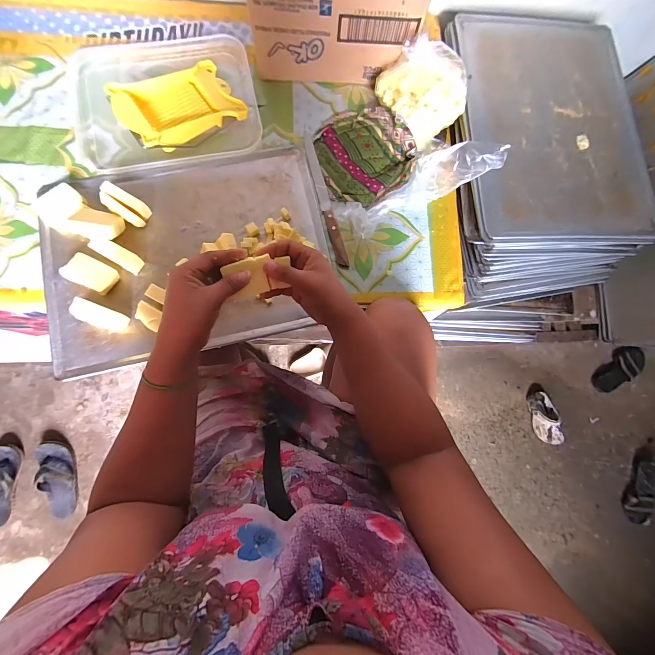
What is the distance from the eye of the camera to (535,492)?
1222mm

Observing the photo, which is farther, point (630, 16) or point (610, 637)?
point (610, 637)

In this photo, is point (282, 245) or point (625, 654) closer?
point (282, 245)

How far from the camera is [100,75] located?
0.56 m

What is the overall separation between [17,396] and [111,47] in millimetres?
1307

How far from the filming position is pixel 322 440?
47.7 cm

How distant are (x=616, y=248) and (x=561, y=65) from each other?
0.38 metres

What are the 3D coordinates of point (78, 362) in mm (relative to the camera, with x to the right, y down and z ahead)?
(-388, 55, 485)

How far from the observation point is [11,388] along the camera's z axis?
1221 mm

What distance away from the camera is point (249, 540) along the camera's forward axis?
0.882ft

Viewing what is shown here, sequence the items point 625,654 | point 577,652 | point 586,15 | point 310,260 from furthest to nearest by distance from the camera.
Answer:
point 625,654 → point 586,15 → point 310,260 → point 577,652

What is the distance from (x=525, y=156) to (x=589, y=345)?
3.741ft

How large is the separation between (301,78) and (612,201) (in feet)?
2.03

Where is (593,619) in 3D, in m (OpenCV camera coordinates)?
(0.954, 1.049, 1.118)

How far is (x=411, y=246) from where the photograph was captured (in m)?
0.55

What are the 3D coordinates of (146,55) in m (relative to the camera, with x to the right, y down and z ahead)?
(-0.342, -0.514, 0.589)

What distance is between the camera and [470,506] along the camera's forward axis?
0.30 meters

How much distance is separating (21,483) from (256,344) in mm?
1000

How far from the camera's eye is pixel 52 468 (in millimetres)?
1164

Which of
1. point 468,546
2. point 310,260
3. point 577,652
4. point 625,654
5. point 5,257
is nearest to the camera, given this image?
point 577,652

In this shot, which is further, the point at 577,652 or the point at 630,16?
the point at 630,16

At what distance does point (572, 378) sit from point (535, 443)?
32.5 centimetres

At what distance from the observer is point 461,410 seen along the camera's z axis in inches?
50.08
